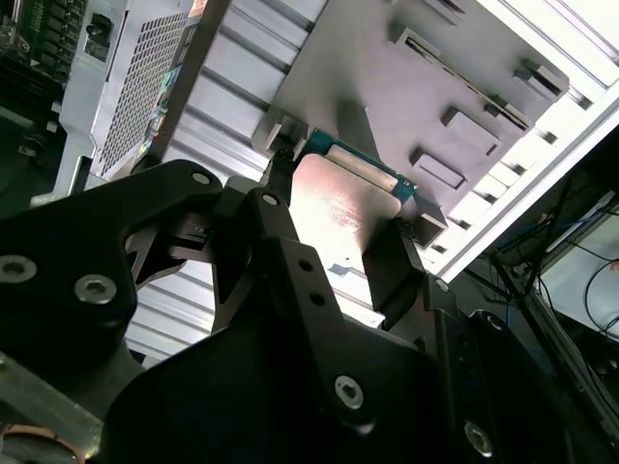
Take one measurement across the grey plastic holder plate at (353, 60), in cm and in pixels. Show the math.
Physical size: about 21.4 cm
Edges: (307, 41), (504, 153)
Size in the image = sqrt((504 - 307)^2 + (153 - 41)^2) = 227 px
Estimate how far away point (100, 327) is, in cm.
5.9
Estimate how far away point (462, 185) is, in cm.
38.0
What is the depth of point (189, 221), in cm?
10.1
